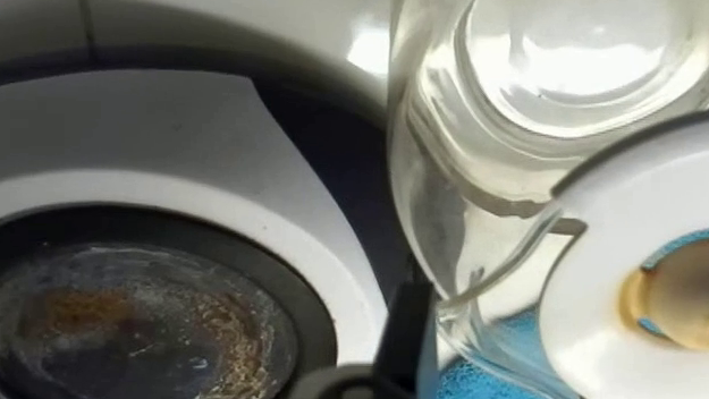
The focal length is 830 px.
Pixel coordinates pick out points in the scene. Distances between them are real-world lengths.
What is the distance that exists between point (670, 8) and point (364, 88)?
0.113 m

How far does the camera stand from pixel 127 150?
271 mm

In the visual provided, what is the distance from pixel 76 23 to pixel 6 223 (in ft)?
0.226

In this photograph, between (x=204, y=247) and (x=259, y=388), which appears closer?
(x=204, y=247)

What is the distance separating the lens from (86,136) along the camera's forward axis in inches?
10.72

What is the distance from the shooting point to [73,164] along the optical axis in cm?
26.9

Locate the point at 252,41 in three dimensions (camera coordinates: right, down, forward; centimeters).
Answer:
(-3.4, -5.4, 29.7)

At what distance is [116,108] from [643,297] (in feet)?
0.573

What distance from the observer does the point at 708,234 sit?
0.171 meters

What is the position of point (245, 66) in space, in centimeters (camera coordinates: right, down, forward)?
(-3.6, -4.6, 30.0)

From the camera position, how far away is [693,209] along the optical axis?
164 millimetres

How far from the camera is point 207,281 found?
29.6cm

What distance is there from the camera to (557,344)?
7.43 inches

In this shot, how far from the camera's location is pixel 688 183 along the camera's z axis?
16.0 centimetres

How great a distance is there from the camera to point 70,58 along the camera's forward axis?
0.303m

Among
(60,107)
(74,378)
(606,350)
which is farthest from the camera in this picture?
(74,378)

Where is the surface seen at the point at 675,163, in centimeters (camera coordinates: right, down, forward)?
(6.3, -0.7, 15.7)

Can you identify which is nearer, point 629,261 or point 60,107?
point 629,261

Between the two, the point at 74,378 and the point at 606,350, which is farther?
the point at 74,378

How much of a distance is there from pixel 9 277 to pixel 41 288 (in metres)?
0.010

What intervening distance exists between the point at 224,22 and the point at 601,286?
0.170 meters

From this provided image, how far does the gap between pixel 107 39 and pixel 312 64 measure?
2.64 inches

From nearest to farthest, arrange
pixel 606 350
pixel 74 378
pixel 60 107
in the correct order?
pixel 606 350 < pixel 60 107 < pixel 74 378
